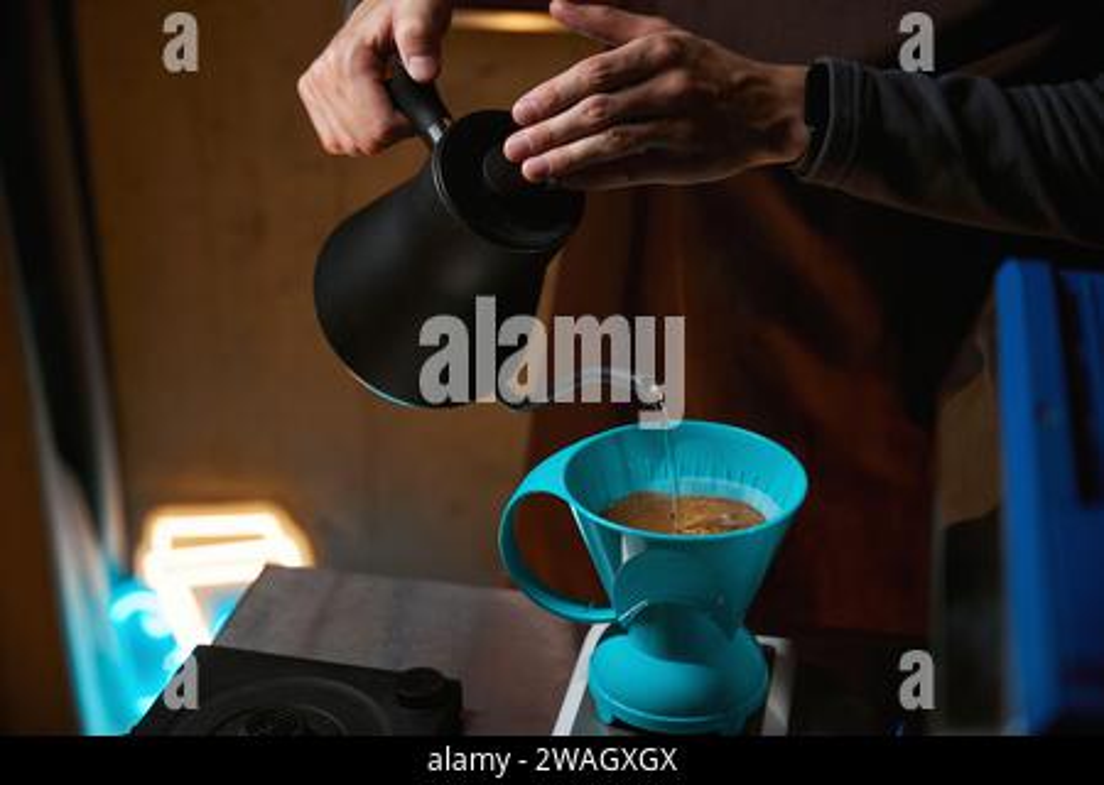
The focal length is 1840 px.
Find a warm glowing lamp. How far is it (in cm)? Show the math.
Position in the image: (212, 558)
Edges: (150, 587), (290, 518)
Span in the image = √((290 − 150)² + (587 − 518)²) = 156 px
Physical span ≈ 15.3 cm
Distance from the camera = focal length × physical span ÷ span in the image = 1840 × 15.3 ÷ 156 = 180.5 cm
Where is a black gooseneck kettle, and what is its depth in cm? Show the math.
Position in the image: (437, 248)
Edges: (364, 383), (511, 121)
Span in the image = √((511 − 364)² + (383 − 121)²) = 300 px
Physical span ≈ 15.6 cm
Distance from the camera = focal length × physical span ÷ span in the image = 1840 × 15.6 ÷ 300 = 95.7 cm
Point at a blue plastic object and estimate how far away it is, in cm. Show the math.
Position in the image: (668, 572)
Edges: (658, 430), (680, 732)
Span in the image = √((680 − 658)² + (732 − 430)²) = 303 px
Physical span ≈ 16.4 cm
Distance from the camera = focal length × physical span ÷ span in the image = 1840 × 16.4 ÷ 303 = 99.6 cm
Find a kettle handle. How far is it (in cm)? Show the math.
Position in the image: (418, 104)
Edges: (391, 62), (442, 136)
Span in the image = √((442 − 391)² + (136 − 62)²) = 90 px
Physical span ≈ 5.0 cm
Distance from the camera = focal length × physical span ÷ span in the image = 1840 × 5.0 ÷ 90 = 102.2 cm
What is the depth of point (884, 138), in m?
1.064
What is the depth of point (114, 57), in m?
1.605
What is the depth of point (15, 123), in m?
1.552
